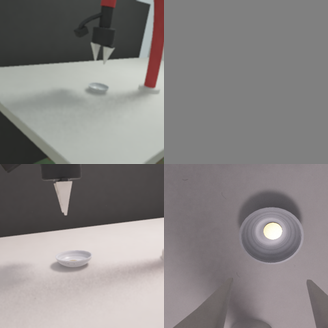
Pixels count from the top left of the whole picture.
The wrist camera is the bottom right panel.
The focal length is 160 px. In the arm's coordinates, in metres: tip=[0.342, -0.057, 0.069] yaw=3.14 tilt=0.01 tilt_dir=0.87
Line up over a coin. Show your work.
Coin: at (272, 230)
Where the gripper would land: (269, 222)
Error right in the image ≈ 0.004 m
Error up in the image ≈ -0.011 m
Image right, in the arm's axes = (cos(yaw), sin(yaw)) = (cos(3.14), sin(3.14)) = (-1.000, 0.002)
Image up, in the arm's axes = (-sin(yaw), cos(yaw)) = (-0.002, -1.000)
Move = error right * image right + error up * image up = 0.004 * (-1.000, 0.002) + (-0.011) * (-0.002, -1.000) = (-0.004, 0.011) m
New position = tip + move = (0.342, -0.057) + (-0.004, 0.011) = (0.338, -0.046) m
Distance to move = sqrt((-0.004)^2 + 0.011^2) = 0.012 m
Lined up to begin with (within 0.02 m)? 0.012 < 0.02, so yes
